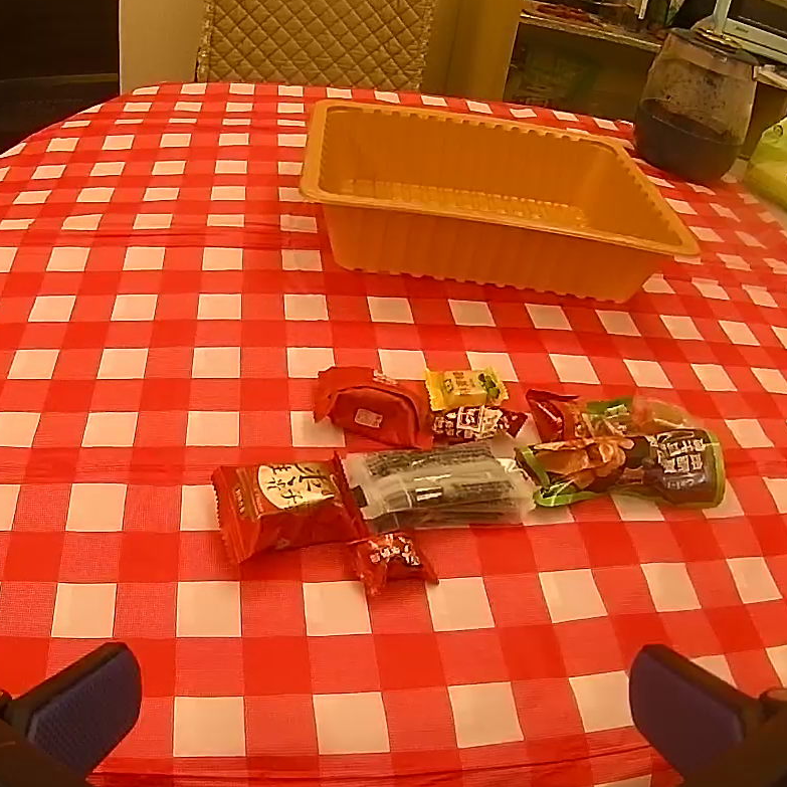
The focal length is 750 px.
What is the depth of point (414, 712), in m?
0.291
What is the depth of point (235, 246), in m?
0.506
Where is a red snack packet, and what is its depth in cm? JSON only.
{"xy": [386, 410], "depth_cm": 38.6}
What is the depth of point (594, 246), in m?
0.472
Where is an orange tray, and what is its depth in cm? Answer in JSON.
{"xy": [369, 174], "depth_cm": 60.8}
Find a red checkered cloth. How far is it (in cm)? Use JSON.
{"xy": [23, 387], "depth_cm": 39.0}
